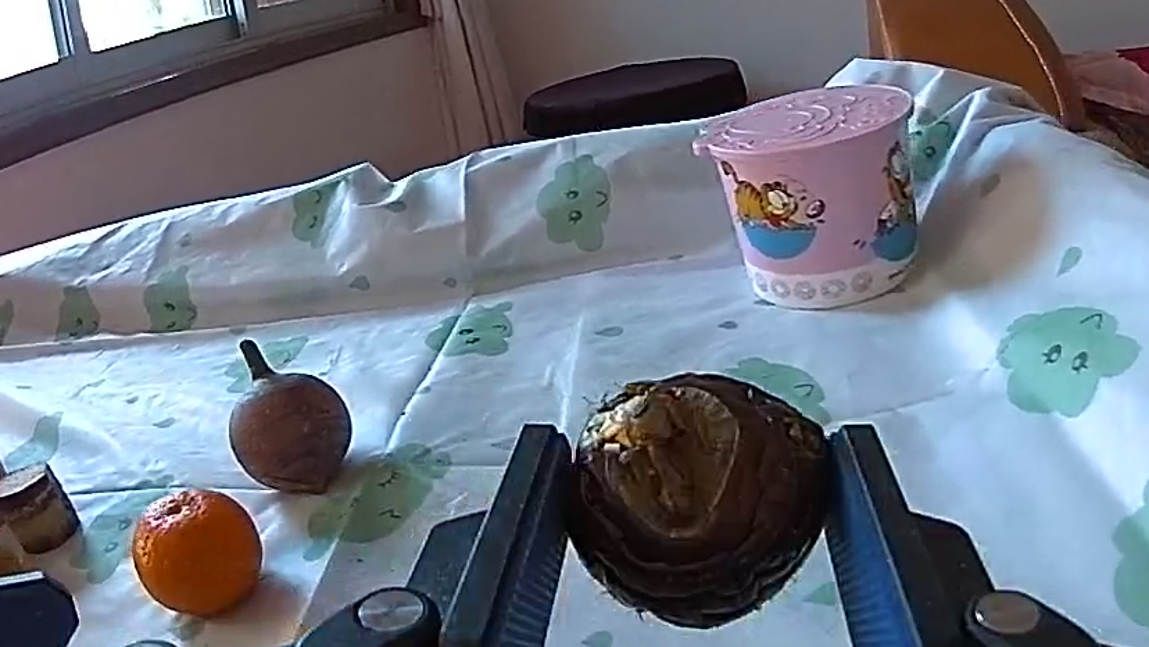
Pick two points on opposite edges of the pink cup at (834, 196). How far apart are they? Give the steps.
True span ≈ 8.5 cm
Edge pixels: (728, 206), (912, 190)
Apparent span = √((912 - 728)² + (206 - 190)²) = 185 px
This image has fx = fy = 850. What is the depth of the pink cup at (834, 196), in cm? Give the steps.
Distance = focal length × true span / apparent span = 850 × 8.5 / 185 = 39.1 cm
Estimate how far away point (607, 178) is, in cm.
49.7
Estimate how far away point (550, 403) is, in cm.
34.2
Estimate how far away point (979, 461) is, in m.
0.252
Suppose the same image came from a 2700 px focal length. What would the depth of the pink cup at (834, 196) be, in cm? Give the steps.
Distance = focal length × true span / apparent span = 2700 × 8.5 / 185 = 124.1 cm
